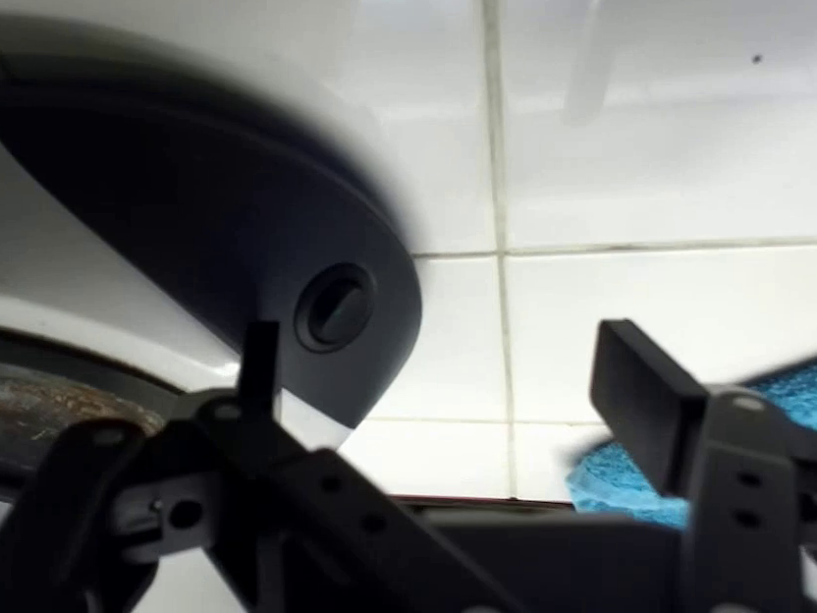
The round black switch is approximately 2.5 centimeters in width.
